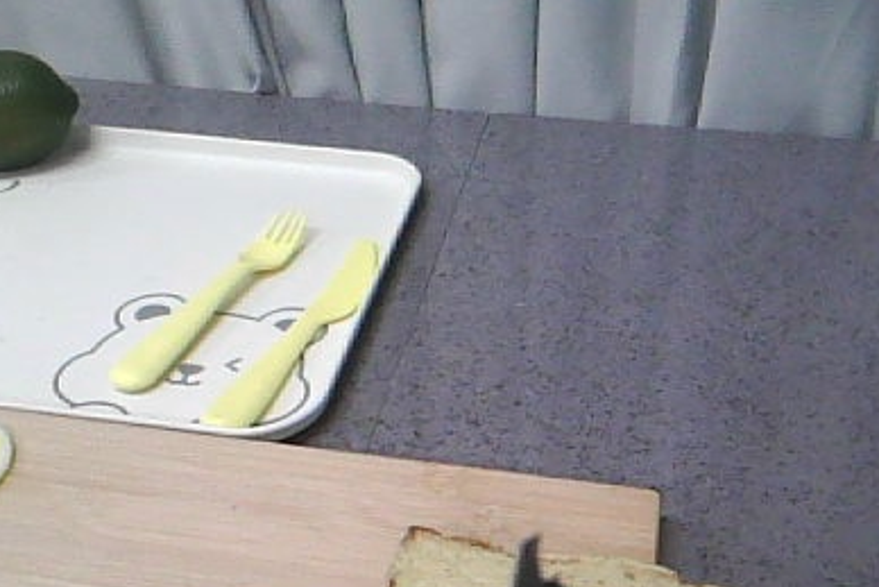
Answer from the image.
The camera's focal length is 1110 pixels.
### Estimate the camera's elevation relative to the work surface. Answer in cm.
Approximately 31.7cm

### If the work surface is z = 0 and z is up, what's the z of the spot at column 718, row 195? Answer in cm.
Approximately 0.0cm

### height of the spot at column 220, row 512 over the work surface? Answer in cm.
Approximately 1.7cm

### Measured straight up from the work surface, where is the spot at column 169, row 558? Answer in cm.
Approximately 1.7cm

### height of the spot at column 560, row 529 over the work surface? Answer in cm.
Approximately 1.7cm

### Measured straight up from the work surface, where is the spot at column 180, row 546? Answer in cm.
Approximately 1.7cm

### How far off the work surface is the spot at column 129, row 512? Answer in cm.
Approximately 1.7cm

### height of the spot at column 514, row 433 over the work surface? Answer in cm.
Approximately 0.0cm

